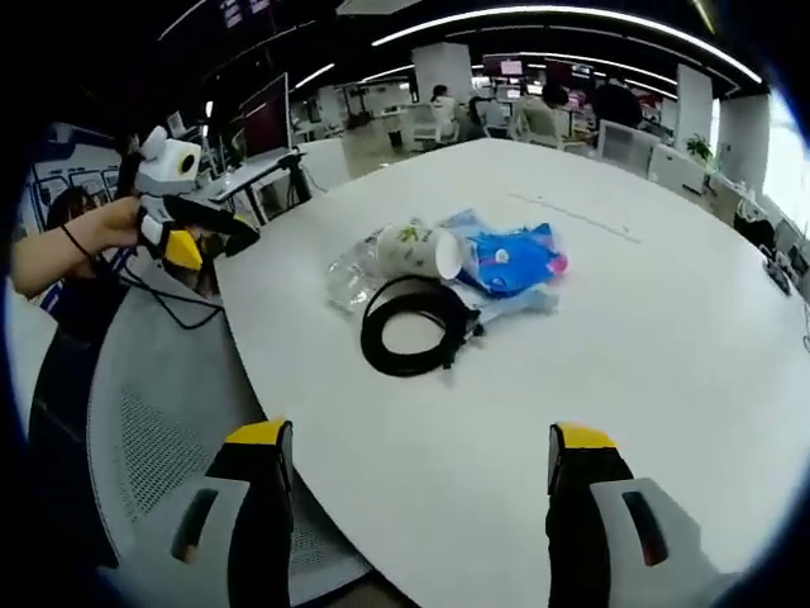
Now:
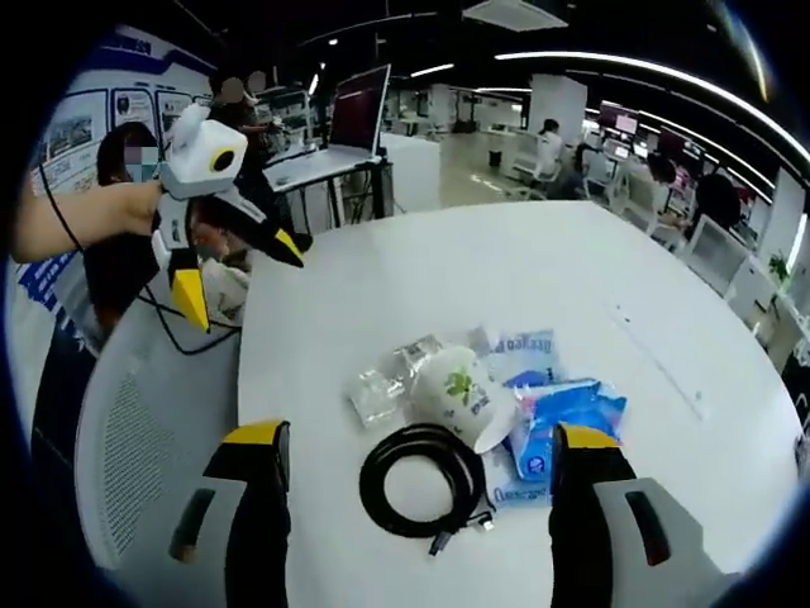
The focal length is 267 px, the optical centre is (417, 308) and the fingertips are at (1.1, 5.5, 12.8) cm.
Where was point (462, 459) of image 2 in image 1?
[437, 298]
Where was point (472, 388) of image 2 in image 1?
[418, 230]
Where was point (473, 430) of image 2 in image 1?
[430, 251]
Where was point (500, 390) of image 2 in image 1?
[440, 228]
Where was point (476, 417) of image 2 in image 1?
[427, 242]
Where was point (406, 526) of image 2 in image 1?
[414, 363]
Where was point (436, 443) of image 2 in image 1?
[411, 291]
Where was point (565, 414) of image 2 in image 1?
[502, 242]
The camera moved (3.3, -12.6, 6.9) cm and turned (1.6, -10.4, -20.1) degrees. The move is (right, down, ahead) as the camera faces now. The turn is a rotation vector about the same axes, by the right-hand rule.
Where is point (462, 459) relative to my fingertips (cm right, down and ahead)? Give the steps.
Match in image 1: (437, 298)
Lens distortion: too large to triangulate
Depth ≈ 22.0 cm
Right of the camera ≈ 4.2 cm
Down from the camera ≈ 14.1 cm
From the fingertips = (right, down, depth) - fingertips = (4.2, 14.1, 22.0) - (1.1, 5.5, 12.8) = (3.1, 8.6, 9.2) cm
Between the fingers? no
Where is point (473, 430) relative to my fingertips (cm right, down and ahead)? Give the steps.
Match in image 1: (430, 251)
Lens distortion: too large to triangulate
Depth ≈ 18.5 cm
Right of the camera ≈ 4.3 cm
Down from the camera ≈ 9.2 cm
From the fingertips = (right, down, depth) - fingertips = (4.3, 9.2, 18.5) - (1.1, 5.5, 12.8) = (3.2, 3.7, 5.7) cm
Between the fingers? no
